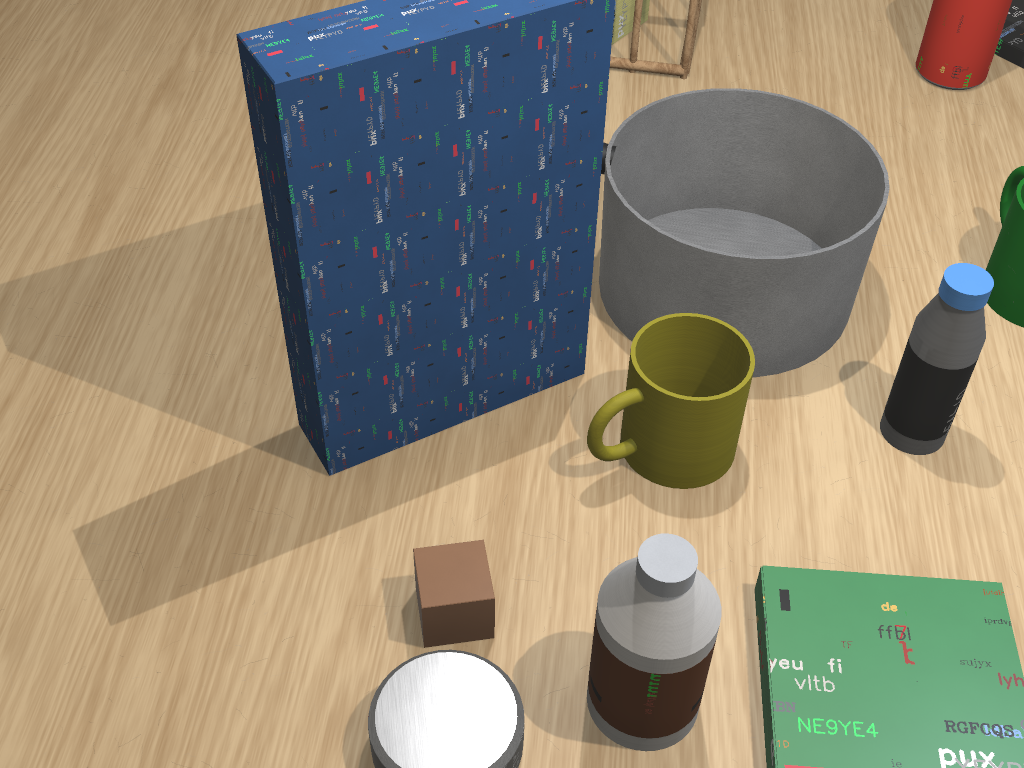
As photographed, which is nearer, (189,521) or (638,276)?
(189,521)

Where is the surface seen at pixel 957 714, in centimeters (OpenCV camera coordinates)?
(24.6, 18.3, 69.4)

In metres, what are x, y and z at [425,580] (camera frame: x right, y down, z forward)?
(-0.050, 0.114, 0.729)

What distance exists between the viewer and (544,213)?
2.541 ft

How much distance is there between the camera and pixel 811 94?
116.0 centimetres

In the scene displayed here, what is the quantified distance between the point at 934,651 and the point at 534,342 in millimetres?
320

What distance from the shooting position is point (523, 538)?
2.638ft

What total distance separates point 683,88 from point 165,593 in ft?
2.214

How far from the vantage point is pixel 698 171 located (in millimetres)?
1008

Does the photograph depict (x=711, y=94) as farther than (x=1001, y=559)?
Yes

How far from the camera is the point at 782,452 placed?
2.814ft

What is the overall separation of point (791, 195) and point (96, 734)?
0.646 meters

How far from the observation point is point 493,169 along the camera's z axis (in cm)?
72.9

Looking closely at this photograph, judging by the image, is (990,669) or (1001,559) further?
(1001,559)

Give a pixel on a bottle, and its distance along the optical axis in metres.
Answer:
[652,645], 0.632 metres

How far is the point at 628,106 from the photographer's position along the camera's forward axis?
1142 mm

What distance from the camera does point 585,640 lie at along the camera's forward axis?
752 millimetres

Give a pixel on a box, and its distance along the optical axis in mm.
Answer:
(428, 206), 722 mm

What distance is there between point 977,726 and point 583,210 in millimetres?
379
